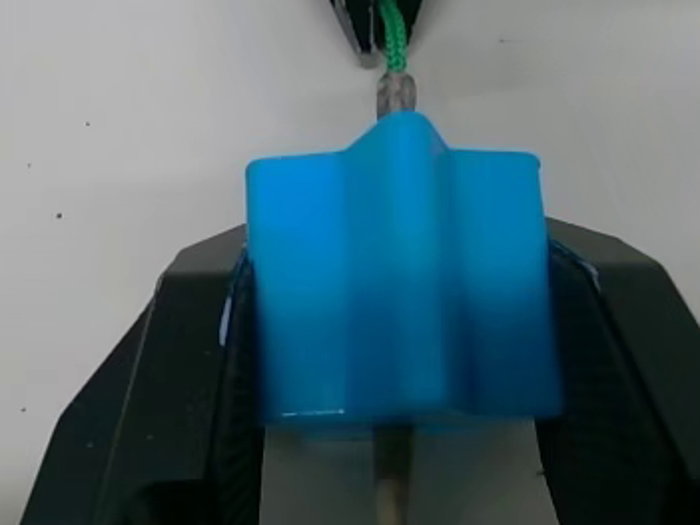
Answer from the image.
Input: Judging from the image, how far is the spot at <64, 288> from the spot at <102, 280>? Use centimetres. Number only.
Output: 0.5
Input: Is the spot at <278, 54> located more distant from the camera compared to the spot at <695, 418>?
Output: yes
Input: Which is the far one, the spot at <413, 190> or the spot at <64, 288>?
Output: spot at <64, 288>
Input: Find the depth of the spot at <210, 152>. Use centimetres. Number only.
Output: 10.8
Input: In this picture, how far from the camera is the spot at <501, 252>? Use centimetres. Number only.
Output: 8.2
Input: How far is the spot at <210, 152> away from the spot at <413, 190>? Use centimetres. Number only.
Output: 4.2
